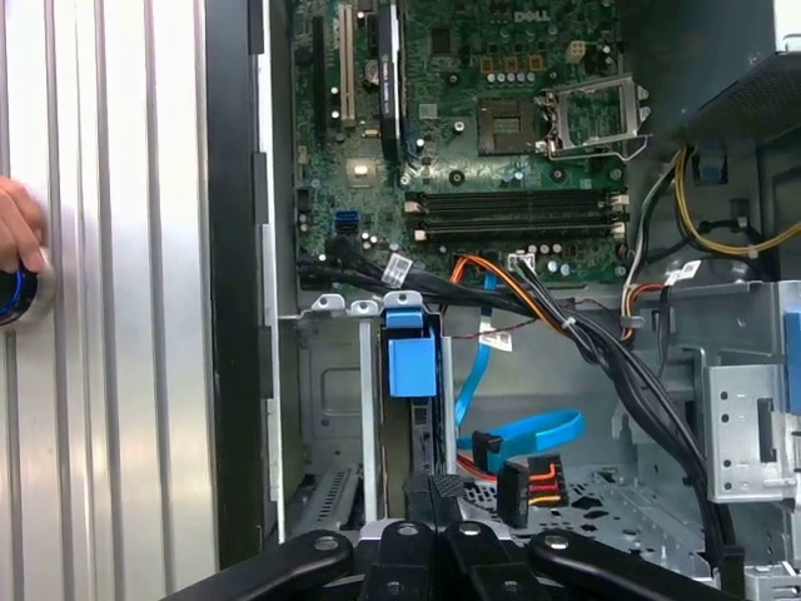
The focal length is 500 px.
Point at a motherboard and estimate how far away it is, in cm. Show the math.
Position in the image: (463, 125)
Endpoints: (295, 142), (626, 142)
Span in pixels = 626 - 295 = 331 px
Real span ~ 23.8 cm
Distance = focal length * real span / span in pixels = 500 * 23.8 / 331 = 36.0 cm
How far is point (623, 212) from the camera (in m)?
0.348
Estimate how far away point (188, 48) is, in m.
0.394
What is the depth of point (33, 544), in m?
0.384
